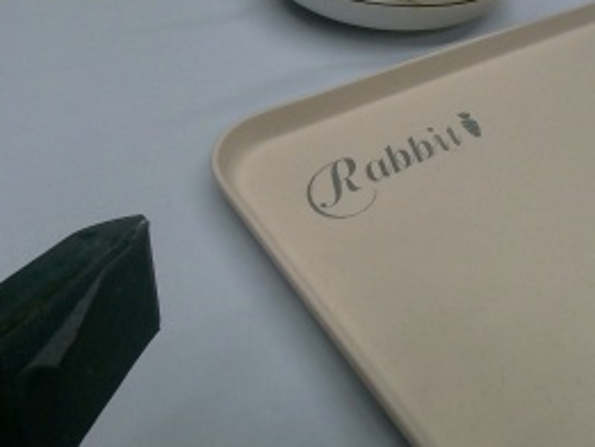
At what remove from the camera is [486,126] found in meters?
0.24

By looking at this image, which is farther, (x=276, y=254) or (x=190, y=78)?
(x=190, y=78)

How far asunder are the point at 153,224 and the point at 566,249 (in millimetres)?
163

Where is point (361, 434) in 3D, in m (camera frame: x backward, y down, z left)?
(-0.143, 0.061, -0.019)

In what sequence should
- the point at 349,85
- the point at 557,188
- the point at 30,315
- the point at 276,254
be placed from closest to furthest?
the point at 30,315 < the point at 276,254 < the point at 557,188 < the point at 349,85

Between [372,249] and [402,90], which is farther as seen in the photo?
[402,90]

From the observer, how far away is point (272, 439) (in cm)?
14.4

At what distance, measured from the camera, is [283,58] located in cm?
29.2

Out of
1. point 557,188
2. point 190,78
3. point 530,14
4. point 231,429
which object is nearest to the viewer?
point 231,429

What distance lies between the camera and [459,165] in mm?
219

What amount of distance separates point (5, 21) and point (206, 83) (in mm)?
148

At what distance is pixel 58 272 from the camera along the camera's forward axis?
0.07m

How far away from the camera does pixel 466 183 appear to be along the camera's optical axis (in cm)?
21.1

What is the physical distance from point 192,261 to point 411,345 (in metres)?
0.09

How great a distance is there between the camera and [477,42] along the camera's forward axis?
0.27 m

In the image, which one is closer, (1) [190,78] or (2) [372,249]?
(2) [372,249]

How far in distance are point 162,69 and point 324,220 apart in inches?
5.84

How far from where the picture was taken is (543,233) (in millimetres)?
190

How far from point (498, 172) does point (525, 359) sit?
0.304 ft

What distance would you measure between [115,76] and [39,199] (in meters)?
0.10

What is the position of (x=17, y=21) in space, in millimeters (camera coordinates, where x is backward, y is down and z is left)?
(-323, -126, 174)

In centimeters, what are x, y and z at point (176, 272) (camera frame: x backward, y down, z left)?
(-18.7, 1.8, 4.3)

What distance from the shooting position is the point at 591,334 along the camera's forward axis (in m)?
0.16
